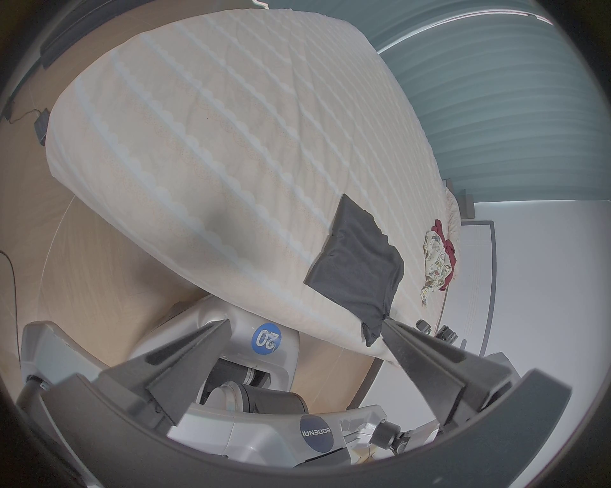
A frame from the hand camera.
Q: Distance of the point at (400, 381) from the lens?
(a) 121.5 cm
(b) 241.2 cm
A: a
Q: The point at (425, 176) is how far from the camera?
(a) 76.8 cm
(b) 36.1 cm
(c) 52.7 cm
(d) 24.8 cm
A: a
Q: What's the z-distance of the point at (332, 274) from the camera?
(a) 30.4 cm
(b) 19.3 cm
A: a
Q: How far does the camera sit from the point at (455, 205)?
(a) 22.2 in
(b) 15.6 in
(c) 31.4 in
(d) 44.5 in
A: d
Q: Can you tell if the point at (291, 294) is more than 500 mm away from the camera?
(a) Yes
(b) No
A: b
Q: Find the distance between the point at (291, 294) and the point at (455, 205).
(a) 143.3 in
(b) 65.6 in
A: b
